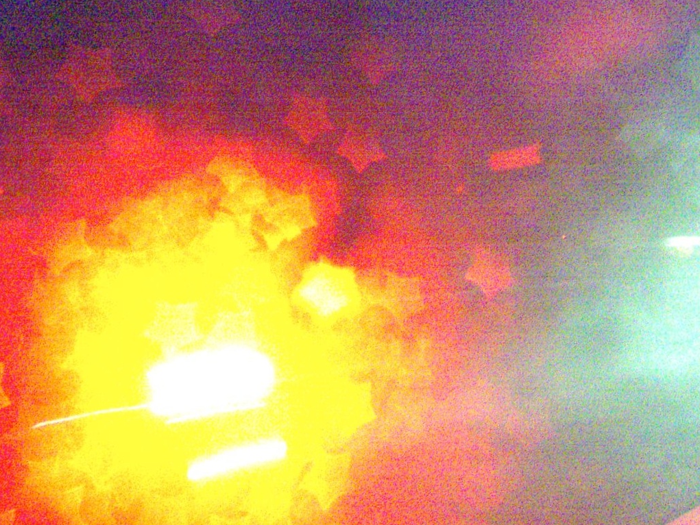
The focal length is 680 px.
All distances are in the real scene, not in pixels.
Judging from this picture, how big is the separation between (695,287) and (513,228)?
1848cm

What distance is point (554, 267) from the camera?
19119 mm

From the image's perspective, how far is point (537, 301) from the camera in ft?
37.6

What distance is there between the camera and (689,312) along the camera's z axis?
10083 mm

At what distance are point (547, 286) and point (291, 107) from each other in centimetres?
2012

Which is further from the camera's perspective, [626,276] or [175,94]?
[175,94]

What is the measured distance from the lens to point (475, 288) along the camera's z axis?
13.3 metres

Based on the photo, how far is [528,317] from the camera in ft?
31.8

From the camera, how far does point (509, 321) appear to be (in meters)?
9.32

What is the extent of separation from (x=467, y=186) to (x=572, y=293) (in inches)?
427

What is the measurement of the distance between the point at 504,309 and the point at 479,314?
31.6 inches

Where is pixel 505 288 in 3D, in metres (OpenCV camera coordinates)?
(3.11, 0.51, 13.43)

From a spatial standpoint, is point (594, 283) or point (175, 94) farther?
point (175, 94)

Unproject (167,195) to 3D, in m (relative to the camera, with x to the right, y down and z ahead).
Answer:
(-0.73, -0.26, 2.79)

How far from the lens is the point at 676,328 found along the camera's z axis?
8.72 meters

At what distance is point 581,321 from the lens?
926 centimetres

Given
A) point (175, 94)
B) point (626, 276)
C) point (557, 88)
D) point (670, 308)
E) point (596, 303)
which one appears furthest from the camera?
point (175, 94)

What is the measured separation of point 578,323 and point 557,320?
0.30m

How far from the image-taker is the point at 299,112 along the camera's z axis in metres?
31.7

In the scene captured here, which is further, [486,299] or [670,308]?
[486,299]

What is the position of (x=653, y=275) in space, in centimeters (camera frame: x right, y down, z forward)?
(732, 31, 1601)

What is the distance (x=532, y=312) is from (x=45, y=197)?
8.79 m

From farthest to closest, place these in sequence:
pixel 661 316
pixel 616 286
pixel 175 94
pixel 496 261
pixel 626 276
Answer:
pixel 175 94 → pixel 496 261 → pixel 626 276 → pixel 616 286 → pixel 661 316
